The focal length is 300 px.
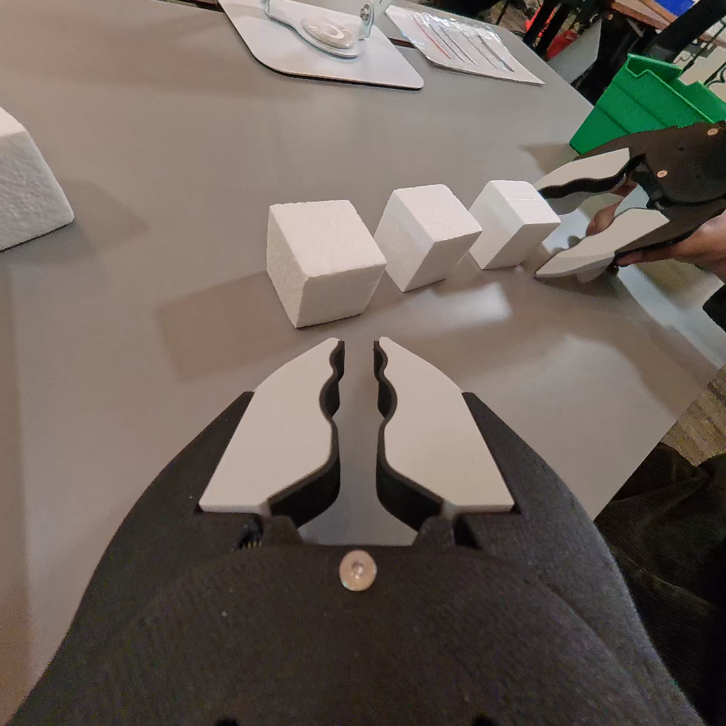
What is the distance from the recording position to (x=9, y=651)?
100 mm

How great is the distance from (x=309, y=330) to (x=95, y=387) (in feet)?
0.351

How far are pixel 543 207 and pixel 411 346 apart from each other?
0.549 ft

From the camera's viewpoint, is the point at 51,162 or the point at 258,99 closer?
the point at 51,162

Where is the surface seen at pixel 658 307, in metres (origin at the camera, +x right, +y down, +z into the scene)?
(0.325, -0.060, 0.334)

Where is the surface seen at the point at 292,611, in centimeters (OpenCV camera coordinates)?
(-1.1, 3.7, 4.5)

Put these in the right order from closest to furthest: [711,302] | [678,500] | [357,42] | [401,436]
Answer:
[401,436] → [678,500] → [711,302] → [357,42]

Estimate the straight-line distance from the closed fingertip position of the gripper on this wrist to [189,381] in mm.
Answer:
89

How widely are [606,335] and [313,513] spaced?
1.059ft

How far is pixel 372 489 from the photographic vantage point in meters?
0.159

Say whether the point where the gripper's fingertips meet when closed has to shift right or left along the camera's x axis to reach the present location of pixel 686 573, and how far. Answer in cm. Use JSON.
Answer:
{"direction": "right", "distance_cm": 22.0}

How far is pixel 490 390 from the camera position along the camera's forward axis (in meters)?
0.212

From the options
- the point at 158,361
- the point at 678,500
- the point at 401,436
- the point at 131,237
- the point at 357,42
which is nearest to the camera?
the point at 401,436

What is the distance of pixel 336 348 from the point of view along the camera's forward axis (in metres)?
0.117

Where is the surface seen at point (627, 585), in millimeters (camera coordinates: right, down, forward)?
(184, 155, 212)

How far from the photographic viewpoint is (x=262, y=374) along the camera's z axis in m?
0.168

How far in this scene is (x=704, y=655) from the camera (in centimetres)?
17.0

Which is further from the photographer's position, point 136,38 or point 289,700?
point 136,38

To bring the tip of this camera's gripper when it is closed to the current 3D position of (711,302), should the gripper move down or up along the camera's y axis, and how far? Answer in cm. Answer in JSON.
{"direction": "up", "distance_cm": 5.4}

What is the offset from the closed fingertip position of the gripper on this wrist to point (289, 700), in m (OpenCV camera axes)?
(-0.008, 0.052, -0.106)

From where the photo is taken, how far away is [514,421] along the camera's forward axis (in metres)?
0.207

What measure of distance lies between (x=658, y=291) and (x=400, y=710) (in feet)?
1.567

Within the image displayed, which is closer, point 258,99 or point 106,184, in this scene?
point 106,184

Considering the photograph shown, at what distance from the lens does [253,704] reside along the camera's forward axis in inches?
1.48

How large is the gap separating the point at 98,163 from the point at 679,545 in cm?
48.1

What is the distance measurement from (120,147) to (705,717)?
477 millimetres

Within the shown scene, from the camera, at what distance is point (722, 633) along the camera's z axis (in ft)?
0.564
